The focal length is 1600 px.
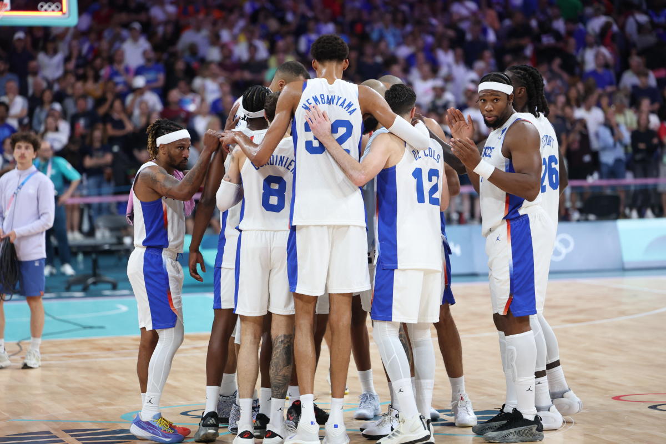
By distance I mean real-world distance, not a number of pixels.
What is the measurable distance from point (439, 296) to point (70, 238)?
16236mm

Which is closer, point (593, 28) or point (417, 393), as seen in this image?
point (417, 393)

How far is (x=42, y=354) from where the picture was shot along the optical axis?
17.4m

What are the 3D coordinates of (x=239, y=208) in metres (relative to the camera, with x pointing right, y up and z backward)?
(-0.68, 0.09, -11.61)

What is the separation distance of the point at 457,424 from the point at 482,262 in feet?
55.7

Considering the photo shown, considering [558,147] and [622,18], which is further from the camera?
[622,18]

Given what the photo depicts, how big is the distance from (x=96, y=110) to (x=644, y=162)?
10788 mm

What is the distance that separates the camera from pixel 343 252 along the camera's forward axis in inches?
403

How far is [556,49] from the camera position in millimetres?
40000

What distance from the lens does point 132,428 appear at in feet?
36.0

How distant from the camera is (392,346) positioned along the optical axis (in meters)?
10.3

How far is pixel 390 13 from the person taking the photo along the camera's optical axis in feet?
133

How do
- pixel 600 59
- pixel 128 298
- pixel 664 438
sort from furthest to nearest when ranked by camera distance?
1. pixel 600 59
2. pixel 128 298
3. pixel 664 438

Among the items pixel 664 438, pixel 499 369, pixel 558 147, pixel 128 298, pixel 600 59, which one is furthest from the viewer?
pixel 600 59

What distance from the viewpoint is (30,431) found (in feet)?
37.2

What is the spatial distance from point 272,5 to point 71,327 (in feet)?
66.0

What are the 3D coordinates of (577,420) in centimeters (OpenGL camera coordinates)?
(177, -144, -1154)

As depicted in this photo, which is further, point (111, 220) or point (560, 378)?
point (111, 220)

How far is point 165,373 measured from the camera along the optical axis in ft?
36.4

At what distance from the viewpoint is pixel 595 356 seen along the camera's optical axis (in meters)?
16.1

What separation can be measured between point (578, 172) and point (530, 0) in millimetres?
11235

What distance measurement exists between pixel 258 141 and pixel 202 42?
25062 millimetres

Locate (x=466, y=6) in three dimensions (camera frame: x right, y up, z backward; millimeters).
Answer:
(3509, 5654, -42000)
